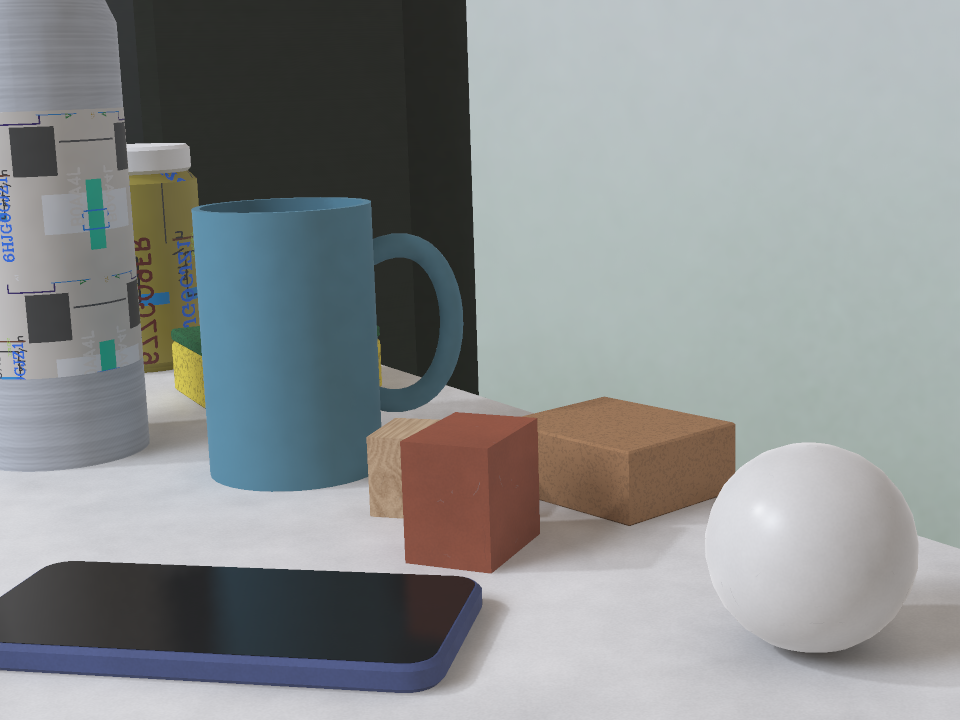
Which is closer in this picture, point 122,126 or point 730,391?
point 122,126

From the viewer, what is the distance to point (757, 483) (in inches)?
14.58

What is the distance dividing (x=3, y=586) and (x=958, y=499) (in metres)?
0.597

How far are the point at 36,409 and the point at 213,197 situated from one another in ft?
7.686

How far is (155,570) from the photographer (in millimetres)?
442

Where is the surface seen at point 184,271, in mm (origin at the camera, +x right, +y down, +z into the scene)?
(-167, -50, 795)

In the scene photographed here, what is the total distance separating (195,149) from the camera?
111.87 inches

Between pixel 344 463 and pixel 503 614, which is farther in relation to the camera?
pixel 344 463

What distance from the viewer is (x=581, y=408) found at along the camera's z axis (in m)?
0.558

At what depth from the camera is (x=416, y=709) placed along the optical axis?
35.7 centimetres

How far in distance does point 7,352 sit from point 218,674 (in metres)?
0.261

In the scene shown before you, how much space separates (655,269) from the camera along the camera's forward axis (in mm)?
1071

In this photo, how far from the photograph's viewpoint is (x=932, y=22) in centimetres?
82.3

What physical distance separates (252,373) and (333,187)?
2511 millimetres

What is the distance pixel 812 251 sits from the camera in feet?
3.049

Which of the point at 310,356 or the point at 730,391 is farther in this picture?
the point at 730,391

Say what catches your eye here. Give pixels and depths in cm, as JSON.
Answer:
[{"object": "block", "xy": [470, 491], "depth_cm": 45.1}, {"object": "ball", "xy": [811, 547], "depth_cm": 35.6}]

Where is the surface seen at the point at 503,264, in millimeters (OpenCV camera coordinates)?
(21, -85, 1252)
